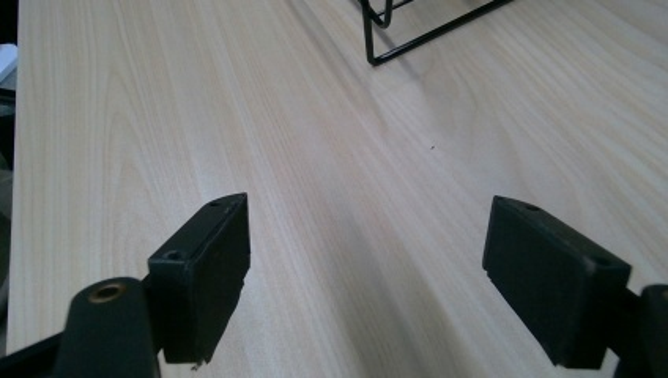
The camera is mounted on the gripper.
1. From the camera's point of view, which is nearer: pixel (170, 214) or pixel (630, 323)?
Pixel (630, 323).
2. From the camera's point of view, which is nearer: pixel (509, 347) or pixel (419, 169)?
Pixel (509, 347).
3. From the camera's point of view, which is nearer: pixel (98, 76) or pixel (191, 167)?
Pixel (191, 167).
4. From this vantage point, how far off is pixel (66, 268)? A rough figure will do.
About 173 mm.
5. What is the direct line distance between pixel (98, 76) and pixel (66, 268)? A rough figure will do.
About 135 mm.
